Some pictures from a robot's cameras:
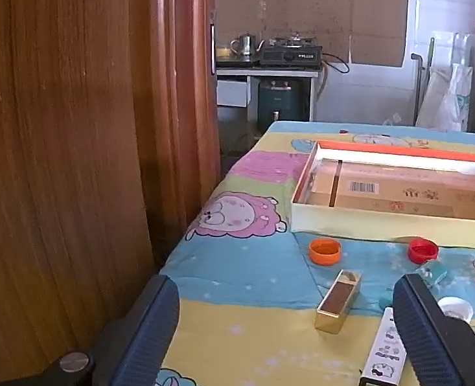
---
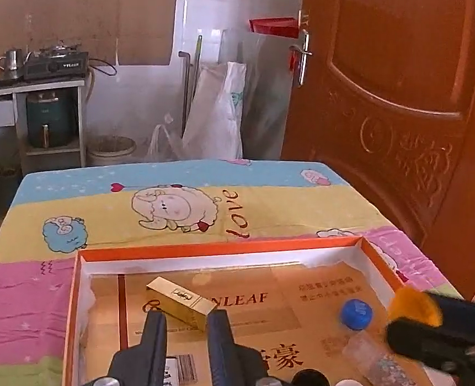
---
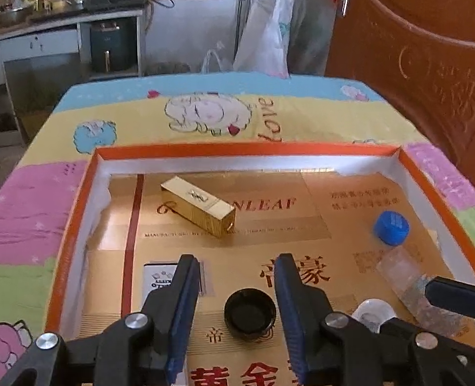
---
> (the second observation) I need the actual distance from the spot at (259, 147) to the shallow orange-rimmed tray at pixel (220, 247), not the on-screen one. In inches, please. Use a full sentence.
The vector from the spot at (259, 147) to the shallow orange-rimmed tray at pixel (220, 247) has a length of 56.9 in.
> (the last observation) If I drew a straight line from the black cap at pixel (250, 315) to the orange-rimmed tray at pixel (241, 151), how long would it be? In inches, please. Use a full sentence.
The distance of the black cap at pixel (250, 315) from the orange-rimmed tray at pixel (241, 151) is about 5.7 in.
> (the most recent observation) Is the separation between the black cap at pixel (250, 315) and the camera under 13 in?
Yes.
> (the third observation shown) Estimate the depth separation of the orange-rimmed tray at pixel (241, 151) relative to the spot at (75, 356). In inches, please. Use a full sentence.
The distance from the camera to the orange-rimmed tray at pixel (241, 151) minus the distance to the spot at (75, 356) comes out to 7.7 in.
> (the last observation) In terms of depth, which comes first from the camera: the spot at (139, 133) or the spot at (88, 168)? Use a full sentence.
Depth-wise, of the spot at (139, 133) and the spot at (88, 168), the nearer is the spot at (88, 168).
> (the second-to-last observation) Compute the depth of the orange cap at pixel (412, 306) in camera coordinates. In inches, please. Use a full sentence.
Looking through the camera, the orange cap at pixel (412, 306) is about 6.0 in away.
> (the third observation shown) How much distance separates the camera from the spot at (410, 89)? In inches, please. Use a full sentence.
The spot at (410, 89) appears at a camera distance of 25.7 in.
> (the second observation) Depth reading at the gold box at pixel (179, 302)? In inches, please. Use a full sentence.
Along the camera's viewing axis, the gold box at pixel (179, 302) is 10.0 in out.
